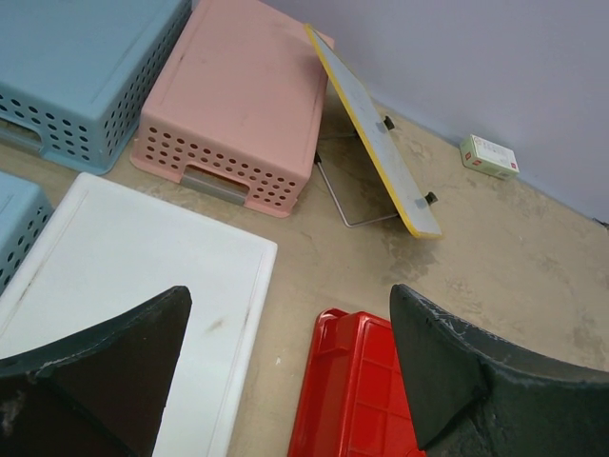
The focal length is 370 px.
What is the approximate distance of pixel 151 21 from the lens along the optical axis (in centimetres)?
41.8

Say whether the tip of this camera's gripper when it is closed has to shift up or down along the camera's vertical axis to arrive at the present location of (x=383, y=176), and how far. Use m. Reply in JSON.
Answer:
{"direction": "up", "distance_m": 0.083}

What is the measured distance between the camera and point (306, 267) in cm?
47.2

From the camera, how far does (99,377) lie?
0.080 metres

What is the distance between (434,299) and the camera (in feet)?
1.762

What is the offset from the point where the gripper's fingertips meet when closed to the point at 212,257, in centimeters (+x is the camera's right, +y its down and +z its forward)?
(-8.0, -0.1, 18.9)

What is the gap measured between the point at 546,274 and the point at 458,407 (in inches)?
27.94

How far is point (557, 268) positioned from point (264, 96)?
2.044ft

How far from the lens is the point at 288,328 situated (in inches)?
16.89

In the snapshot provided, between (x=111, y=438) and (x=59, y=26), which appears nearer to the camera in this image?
(x=111, y=438)

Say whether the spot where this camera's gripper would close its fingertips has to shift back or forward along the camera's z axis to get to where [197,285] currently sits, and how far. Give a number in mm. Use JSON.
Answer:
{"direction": "forward", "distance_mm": 173}

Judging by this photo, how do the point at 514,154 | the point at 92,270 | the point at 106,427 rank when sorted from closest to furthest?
the point at 106,427
the point at 92,270
the point at 514,154

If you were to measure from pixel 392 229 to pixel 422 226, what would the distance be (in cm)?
12.4

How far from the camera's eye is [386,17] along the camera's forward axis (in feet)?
1.901

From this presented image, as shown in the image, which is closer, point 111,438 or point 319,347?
point 111,438

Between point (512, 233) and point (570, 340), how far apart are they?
0.202 m

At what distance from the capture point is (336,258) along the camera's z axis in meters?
0.496

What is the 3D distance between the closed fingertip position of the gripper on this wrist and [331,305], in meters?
0.325

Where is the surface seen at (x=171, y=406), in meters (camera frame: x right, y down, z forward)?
(-0.104, 0.131, 0.277)

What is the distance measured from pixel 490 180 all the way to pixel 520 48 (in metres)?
0.237

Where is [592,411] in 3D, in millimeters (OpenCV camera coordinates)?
(38, 24, 49)

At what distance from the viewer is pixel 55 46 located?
0.358 m

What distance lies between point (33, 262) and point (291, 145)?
0.895 ft

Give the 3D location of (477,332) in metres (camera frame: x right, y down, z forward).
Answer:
(0.044, 0.026, 0.096)

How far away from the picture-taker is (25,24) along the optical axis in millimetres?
354

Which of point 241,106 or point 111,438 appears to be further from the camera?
point 241,106

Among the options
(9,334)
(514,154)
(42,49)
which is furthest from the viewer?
(514,154)
